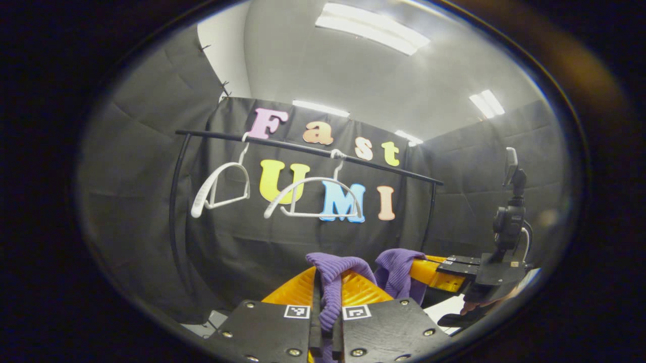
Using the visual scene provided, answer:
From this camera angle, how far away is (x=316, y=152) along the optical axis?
42.9cm

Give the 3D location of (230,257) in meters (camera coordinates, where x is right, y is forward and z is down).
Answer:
(-0.529, 0.722, 0.482)

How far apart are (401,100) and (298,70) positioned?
68.54 inches

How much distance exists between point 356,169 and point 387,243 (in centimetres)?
62.3

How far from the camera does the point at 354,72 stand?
1.823 metres

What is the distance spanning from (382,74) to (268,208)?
8.142 feet

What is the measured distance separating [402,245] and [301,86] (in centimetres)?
294.6

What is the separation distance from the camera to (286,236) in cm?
82.7

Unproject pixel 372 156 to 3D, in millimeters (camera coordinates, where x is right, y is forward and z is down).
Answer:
(377, 1177, -232)

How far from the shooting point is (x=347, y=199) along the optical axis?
1003mm

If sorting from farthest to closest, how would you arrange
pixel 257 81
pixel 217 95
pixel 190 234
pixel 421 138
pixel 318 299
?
pixel 421 138 > pixel 257 81 > pixel 217 95 > pixel 190 234 > pixel 318 299

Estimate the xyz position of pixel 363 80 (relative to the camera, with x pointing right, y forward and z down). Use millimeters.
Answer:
(622, 1940, -1774)

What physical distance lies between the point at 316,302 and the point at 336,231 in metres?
0.861

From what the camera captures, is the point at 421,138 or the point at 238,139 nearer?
the point at 238,139

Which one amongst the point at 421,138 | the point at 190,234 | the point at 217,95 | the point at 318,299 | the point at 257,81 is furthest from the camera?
the point at 421,138

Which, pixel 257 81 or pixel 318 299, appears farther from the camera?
pixel 257 81

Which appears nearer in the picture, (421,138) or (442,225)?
(442,225)

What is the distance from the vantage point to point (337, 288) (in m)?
0.089

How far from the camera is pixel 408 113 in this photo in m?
2.303

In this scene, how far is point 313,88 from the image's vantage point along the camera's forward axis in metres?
2.383

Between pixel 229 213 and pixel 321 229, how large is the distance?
0.545 metres

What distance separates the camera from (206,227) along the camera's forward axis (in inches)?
29.11

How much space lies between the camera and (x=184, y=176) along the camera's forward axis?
0.795 m
